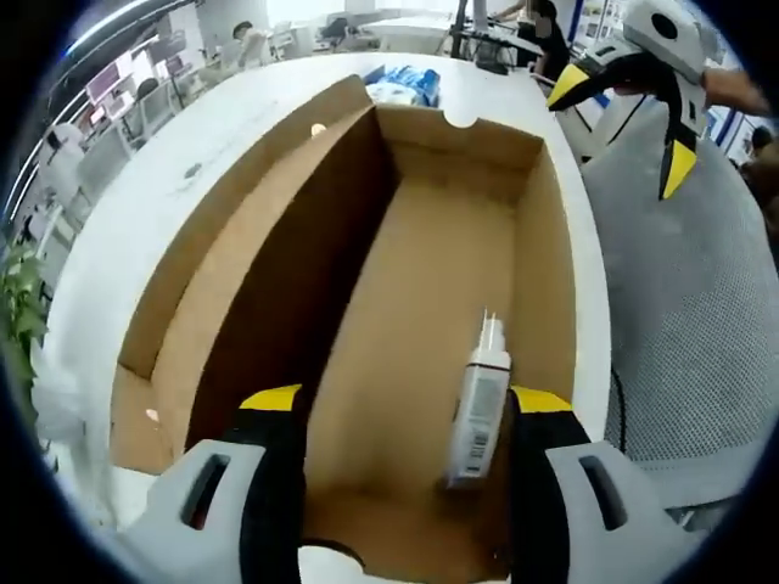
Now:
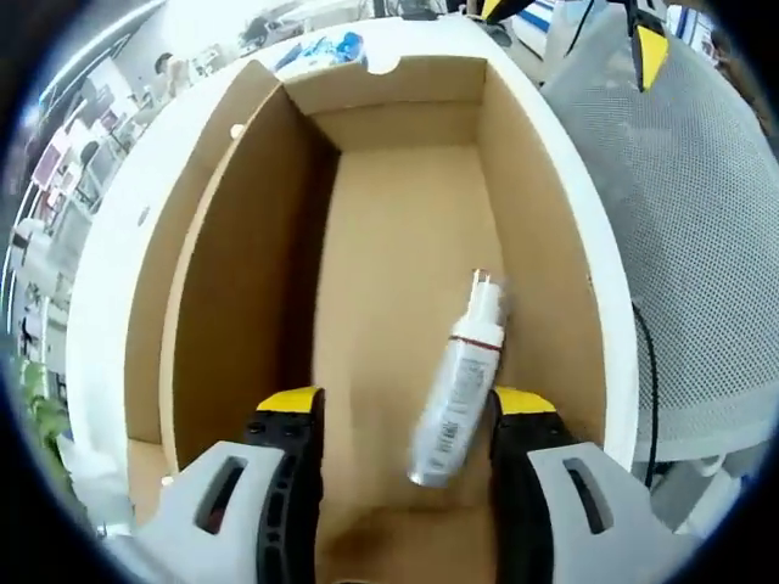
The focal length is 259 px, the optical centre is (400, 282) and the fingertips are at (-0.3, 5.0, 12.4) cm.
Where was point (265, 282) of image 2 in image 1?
[315, 274]
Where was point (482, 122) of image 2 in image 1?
[526, 191]
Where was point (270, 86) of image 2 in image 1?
[363, 105]
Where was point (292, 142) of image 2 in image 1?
[365, 158]
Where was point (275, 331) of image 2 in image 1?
[309, 319]
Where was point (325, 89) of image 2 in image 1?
[407, 123]
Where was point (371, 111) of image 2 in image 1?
[437, 152]
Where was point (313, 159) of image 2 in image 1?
[376, 177]
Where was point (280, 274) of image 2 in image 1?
[327, 270]
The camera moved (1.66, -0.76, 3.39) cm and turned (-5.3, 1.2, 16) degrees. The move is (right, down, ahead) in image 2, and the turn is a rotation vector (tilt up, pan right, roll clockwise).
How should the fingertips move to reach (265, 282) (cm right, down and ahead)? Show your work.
Same point in image 1: (315, 274)
Lens distortion: too large to triangulate
Estimated depth ~ 13.6 cm
Right of the camera ~ -7.8 cm
Down from the camera ~ 0.0 cm
From the fingertips = (right, down, depth) - fingertips = (-7.8, 0.0, 13.6) - (-0.3, 5.0, 12.4) = (-7.5, -5.0, 1.2) cm
Between the fingers? no
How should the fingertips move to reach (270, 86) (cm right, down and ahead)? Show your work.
Same point in image 1: (363, 105)
Lens distortion: too large to triangulate
Estimated depth ~ 14.1 cm
Right of the camera ~ -10.2 cm
Down from the camera ~ -15.5 cm
From the fingertips = (right, down, depth) - fingertips = (-10.2, -15.5, 14.1) - (-0.3, 5.0, 12.4) = (-9.9, -20.5, 1.7) cm
Between the fingers? no
